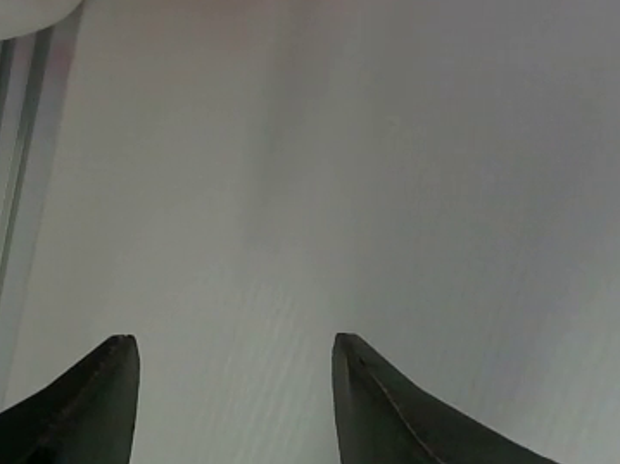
[request] At what distance from the camera does the surface at (263, 150) appear? Roughly is fine. Use a full sentence.
[reply] The distance between the lens and the surface at (263, 150) is 265mm.
[request] Measure the straight-line distance from the surface at (322, 71) to the surface at (263, 204). Roughly is fine. Use a full sentence.
[reply] The surface at (263, 204) lies at a distance from the surface at (322, 71) of about 55mm.
[request] In this picture, how far from the camera is the surface at (251, 21)? Roughly is fine. Tell me briefly.
[reply] Measured from the camera, the surface at (251, 21) is 260mm away.
[request] Depth to the surface at (263, 204), please. Roughly is fine. Use a full sentence.
[reply] The distance between the lens and the surface at (263, 204) is 267mm.
[request] Find the distance between the surface at (508, 418) and the camera. Roughly is fine. Tell me briefly.
[reply] The surface at (508, 418) is at a depth of 257mm.
[request] Camera-to-surface at (532, 457) range? Roughly is fine. Use a full sentence.
[reply] In camera coordinates, the surface at (532, 457) has a depth of 84mm.
